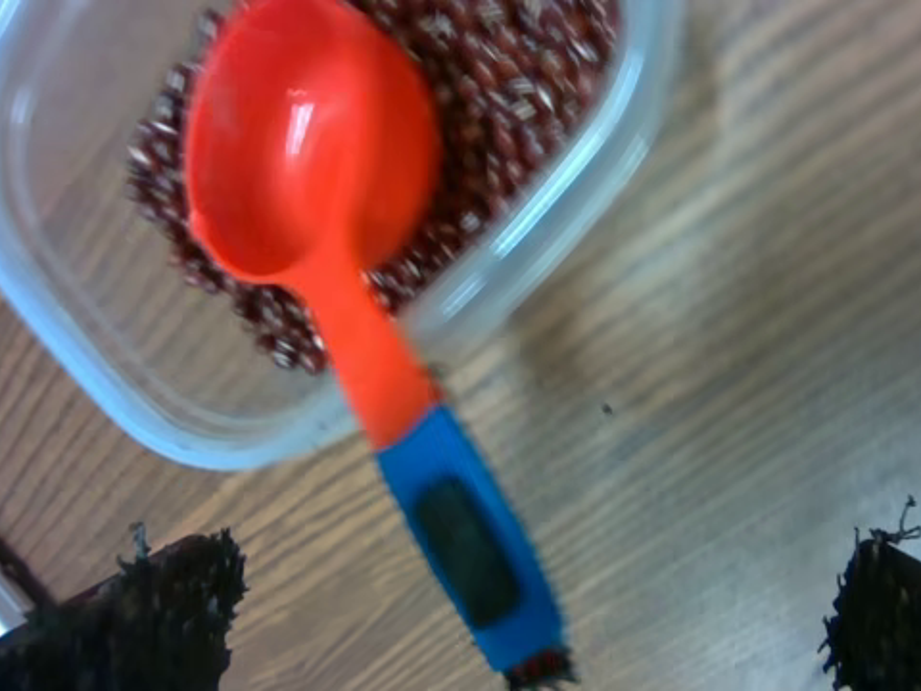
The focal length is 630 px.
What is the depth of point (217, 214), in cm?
15.0
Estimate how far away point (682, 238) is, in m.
0.180
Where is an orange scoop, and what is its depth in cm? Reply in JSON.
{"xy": [313, 135], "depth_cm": 14.8}
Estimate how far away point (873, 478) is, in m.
0.181
